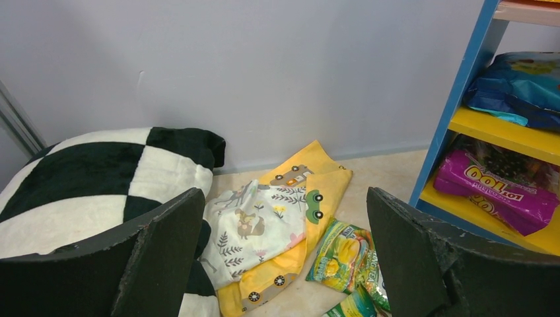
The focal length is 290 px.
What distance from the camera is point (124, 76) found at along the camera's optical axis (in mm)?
554

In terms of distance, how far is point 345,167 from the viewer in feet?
2.32

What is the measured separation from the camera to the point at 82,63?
52.7 cm

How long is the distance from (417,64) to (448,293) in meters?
0.67

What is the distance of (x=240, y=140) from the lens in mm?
693

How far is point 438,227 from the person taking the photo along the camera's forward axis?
0.301 feet

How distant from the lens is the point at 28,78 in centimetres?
52.7

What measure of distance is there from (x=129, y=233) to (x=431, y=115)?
2.591ft

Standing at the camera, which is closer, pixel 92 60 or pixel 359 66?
pixel 92 60

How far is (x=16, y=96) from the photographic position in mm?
542

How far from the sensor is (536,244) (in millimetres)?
367

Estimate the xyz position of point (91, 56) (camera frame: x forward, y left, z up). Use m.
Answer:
(0.521, 0.357, 0.188)

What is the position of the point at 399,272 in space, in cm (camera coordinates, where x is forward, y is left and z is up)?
(10.7, -4.3, -4.3)

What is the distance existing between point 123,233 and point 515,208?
0.43m

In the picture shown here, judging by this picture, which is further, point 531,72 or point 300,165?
point 300,165

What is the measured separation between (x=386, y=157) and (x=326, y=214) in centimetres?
26.0

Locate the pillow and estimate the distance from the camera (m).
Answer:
[99, 178], 0.402 m

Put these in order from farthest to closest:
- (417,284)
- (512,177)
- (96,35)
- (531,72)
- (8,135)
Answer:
(8,135)
(96,35)
(512,177)
(531,72)
(417,284)
